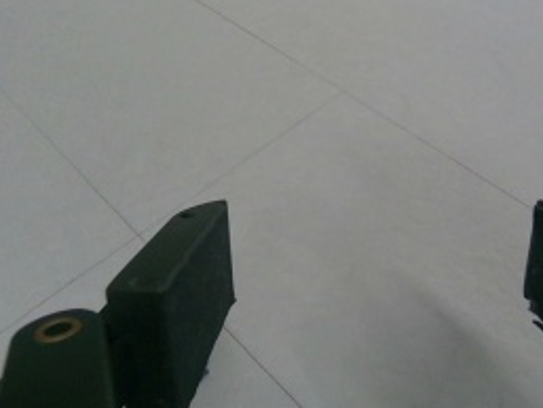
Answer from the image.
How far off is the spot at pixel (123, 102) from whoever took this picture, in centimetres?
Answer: Approx. 18.7 cm
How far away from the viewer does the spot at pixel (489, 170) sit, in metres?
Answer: Approx. 0.152 m
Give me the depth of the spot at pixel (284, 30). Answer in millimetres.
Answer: Approx. 208 mm
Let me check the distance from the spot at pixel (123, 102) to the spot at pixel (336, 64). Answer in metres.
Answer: Approx. 0.086 m
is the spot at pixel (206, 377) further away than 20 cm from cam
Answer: No
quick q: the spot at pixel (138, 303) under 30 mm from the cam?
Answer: No
